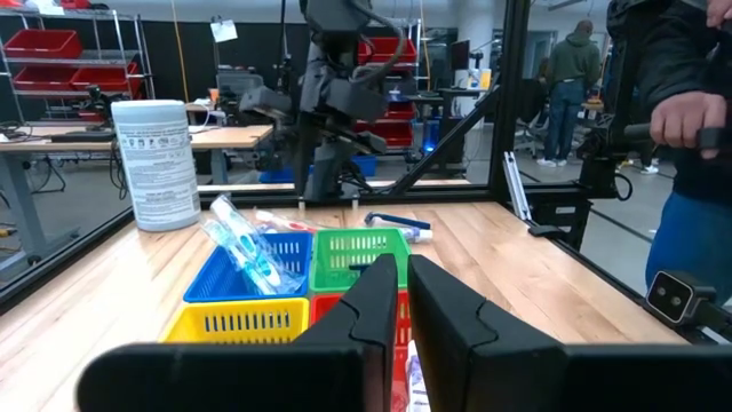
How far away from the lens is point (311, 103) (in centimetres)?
41.5

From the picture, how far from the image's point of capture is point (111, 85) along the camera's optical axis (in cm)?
355.1

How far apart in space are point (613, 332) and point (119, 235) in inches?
28.34

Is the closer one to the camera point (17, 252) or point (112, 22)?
point (17, 252)

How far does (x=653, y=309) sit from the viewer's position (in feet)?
1.332

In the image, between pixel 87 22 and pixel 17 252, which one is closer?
pixel 17 252

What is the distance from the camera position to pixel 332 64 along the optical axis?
1.371 ft

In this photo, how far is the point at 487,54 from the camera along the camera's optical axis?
3.873 m

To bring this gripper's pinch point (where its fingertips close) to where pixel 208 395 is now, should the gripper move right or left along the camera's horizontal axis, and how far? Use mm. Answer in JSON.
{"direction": "left", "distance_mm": 26}

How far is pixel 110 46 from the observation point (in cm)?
374.3

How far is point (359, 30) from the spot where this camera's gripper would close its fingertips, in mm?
327

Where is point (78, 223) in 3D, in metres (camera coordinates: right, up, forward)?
(-2.240, -0.103, 2.824)

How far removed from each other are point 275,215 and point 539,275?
43.6 cm

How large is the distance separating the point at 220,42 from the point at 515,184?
13.578 feet

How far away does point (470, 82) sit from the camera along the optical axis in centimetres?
347.5

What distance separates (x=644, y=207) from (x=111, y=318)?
13.096 feet

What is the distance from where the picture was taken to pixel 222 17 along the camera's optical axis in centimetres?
388.1

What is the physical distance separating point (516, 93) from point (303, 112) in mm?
505

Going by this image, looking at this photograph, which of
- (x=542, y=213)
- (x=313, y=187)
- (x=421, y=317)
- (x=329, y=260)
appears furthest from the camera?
(x=542, y=213)

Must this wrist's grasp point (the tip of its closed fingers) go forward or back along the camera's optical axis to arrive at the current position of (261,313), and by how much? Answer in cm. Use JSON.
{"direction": "forward", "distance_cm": 22.3}

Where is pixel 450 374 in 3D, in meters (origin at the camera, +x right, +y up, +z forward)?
(0.015, -0.031, 0.070)

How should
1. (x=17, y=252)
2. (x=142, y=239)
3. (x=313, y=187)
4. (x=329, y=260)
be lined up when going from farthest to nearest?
(x=17, y=252), (x=142, y=239), (x=329, y=260), (x=313, y=187)

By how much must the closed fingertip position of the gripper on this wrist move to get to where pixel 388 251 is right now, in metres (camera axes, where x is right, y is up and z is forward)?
(0.016, -0.036, 0.388)

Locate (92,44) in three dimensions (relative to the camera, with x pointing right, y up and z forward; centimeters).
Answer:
(-282.3, 169.4, 373.3)

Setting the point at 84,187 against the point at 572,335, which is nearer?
the point at 572,335

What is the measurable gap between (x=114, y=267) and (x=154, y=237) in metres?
0.104

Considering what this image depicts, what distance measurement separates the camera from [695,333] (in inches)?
14.59
